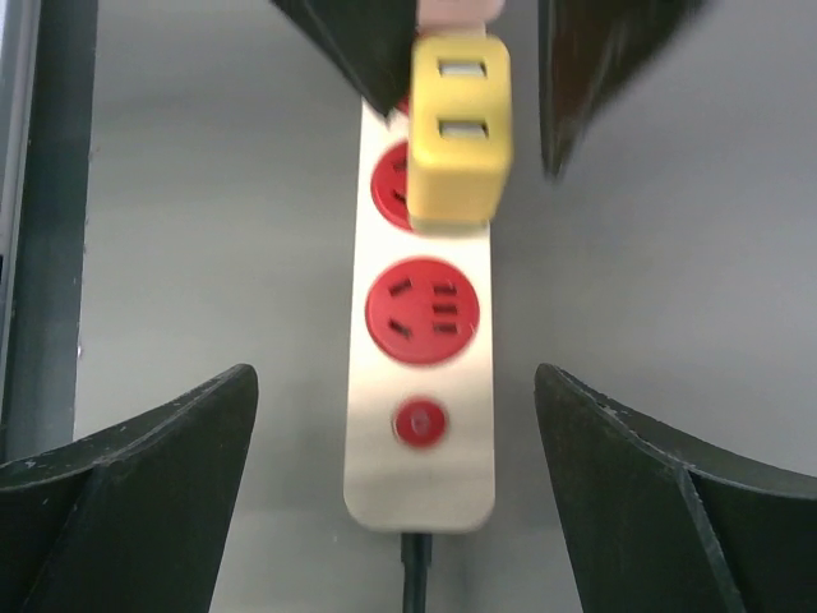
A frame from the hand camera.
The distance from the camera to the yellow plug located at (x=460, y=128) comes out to thirteen centimetres.
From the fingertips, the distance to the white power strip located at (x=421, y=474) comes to three centimetres.
